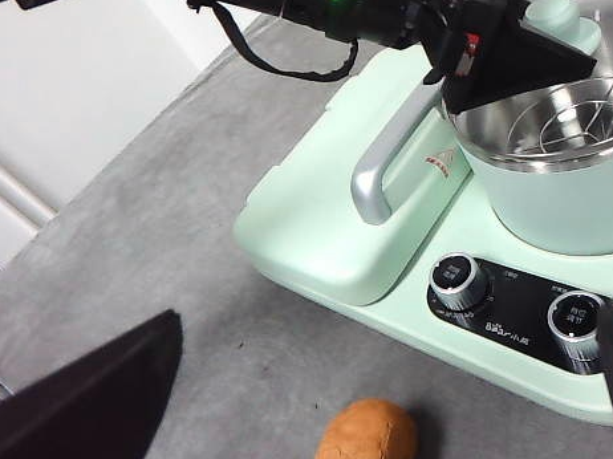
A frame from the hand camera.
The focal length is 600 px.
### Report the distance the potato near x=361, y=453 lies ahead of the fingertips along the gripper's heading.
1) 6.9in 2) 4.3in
1

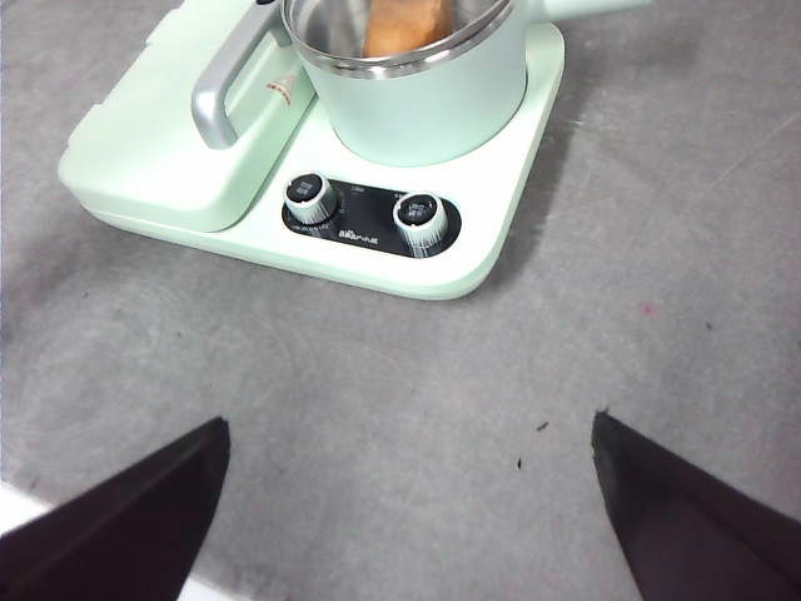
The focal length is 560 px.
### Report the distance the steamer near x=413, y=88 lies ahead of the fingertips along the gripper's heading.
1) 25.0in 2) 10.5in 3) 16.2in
2

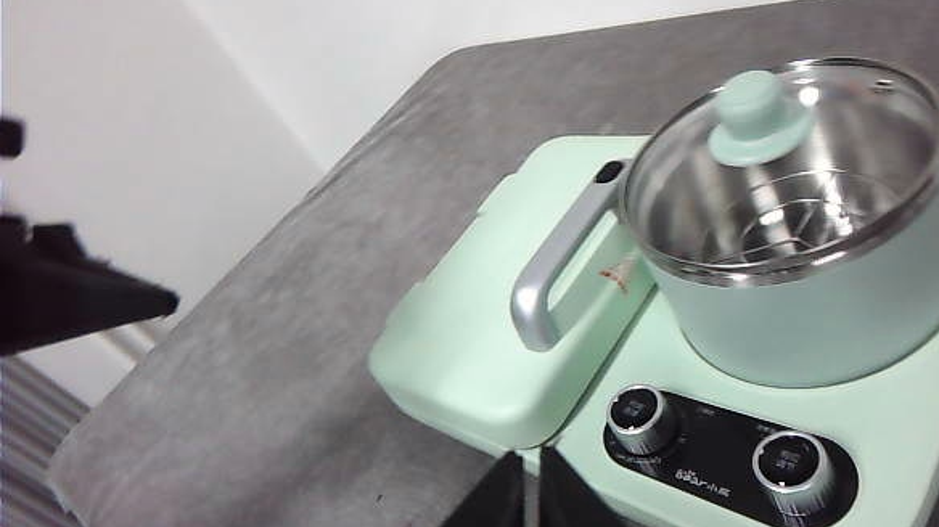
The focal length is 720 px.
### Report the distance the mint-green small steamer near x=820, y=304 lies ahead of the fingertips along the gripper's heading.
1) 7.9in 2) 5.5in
1

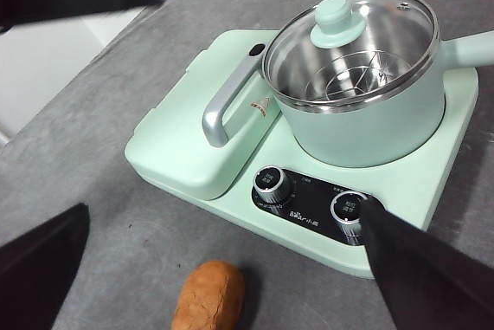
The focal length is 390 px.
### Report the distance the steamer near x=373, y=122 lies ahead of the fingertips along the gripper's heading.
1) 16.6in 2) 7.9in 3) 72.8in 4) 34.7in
2

